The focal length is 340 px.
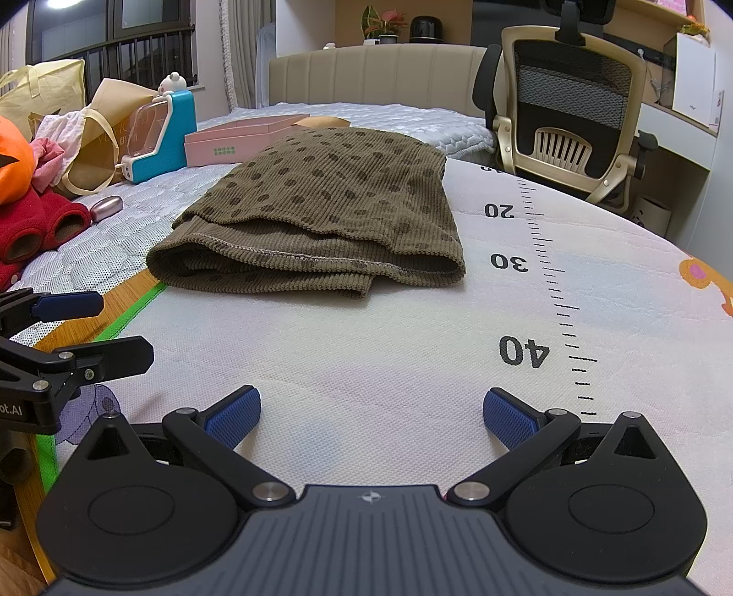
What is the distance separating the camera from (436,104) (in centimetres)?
130.4

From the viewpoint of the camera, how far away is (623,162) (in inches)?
29.35

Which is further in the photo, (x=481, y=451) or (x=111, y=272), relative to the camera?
(x=111, y=272)

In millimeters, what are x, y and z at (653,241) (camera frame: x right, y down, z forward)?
(315, -78, 279)

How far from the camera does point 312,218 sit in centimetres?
23.1

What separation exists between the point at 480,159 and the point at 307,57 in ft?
4.391

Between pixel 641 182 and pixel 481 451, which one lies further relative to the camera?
pixel 641 182

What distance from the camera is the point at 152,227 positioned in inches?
13.16

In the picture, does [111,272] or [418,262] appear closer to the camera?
[418,262]

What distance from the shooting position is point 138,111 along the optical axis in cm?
49.4

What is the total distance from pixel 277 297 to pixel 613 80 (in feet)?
3.535

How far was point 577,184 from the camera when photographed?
2.804 ft

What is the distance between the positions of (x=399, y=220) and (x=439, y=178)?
0.235ft

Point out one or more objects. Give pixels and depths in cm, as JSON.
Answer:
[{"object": "brown dotted garment", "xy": [316, 220], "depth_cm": 23.2}, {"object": "white mat", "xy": [367, 367], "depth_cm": 17.3}]

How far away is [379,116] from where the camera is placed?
102.1 centimetres

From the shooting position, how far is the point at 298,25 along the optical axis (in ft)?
5.310

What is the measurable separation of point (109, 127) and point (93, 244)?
0.429 meters

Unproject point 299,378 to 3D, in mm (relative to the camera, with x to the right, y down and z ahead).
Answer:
(-36, 33, 166)
